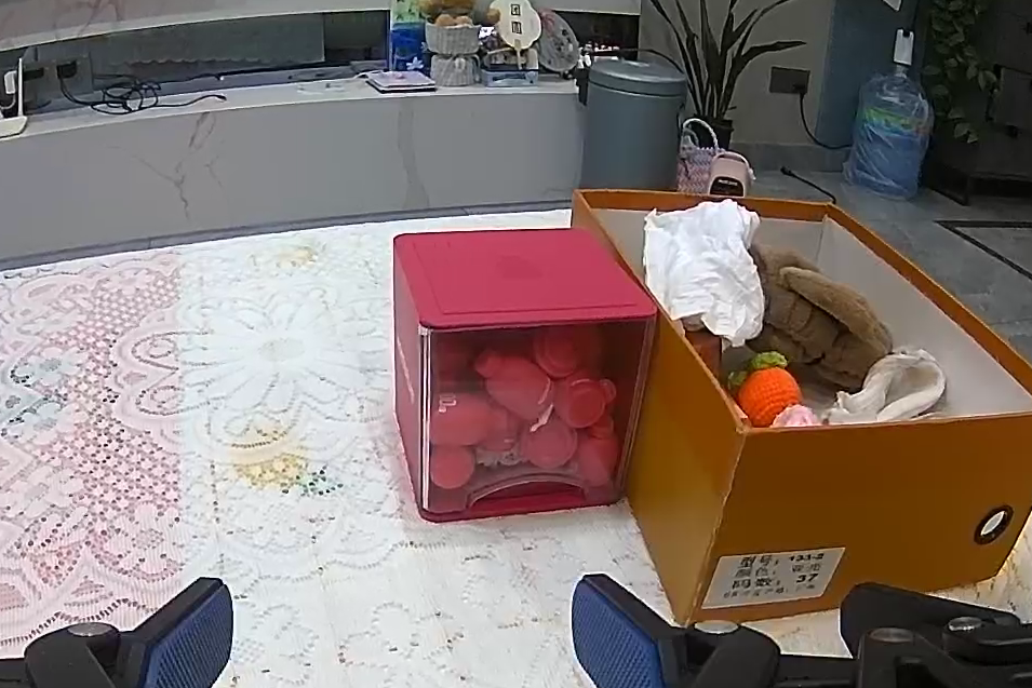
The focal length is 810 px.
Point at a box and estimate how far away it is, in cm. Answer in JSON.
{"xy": [522, 334], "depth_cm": 37.2}
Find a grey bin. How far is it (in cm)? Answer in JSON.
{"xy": [630, 94], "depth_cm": 167.7}
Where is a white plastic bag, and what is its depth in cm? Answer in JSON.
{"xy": [702, 274], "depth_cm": 44.5}
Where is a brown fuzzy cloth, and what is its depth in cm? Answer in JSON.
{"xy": [822, 328], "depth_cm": 45.0}
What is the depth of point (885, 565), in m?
0.333
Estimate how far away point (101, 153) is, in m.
1.667
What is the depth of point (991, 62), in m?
1.959
